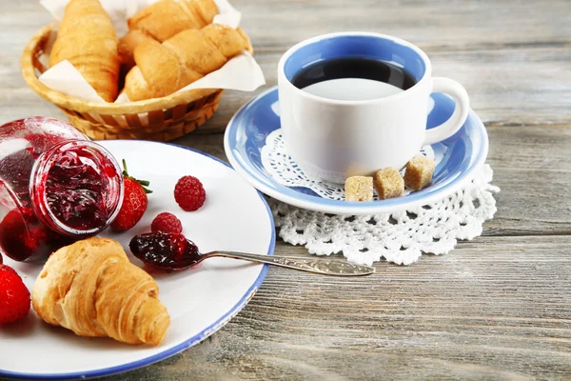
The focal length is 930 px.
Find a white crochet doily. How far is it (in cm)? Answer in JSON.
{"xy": [378, 228], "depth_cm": 55.3}
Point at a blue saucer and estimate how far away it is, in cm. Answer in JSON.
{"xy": [441, 185], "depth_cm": 54.3}
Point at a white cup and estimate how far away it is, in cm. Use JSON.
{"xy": [362, 120], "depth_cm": 54.6}
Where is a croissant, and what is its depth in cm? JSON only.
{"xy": [100, 293], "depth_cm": 46.8}
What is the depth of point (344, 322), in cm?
49.5
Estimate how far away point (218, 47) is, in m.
0.66
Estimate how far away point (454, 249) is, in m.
0.54
